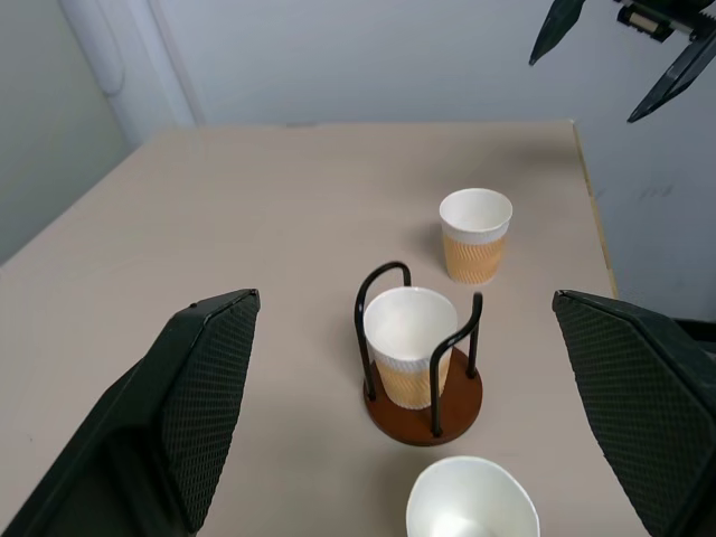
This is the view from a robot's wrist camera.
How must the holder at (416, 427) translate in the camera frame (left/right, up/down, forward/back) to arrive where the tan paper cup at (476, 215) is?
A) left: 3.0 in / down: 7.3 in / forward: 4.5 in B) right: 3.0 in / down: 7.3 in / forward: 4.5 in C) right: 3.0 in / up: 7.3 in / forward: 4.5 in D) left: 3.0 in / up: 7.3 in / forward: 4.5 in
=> C
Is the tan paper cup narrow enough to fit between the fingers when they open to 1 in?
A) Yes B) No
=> B
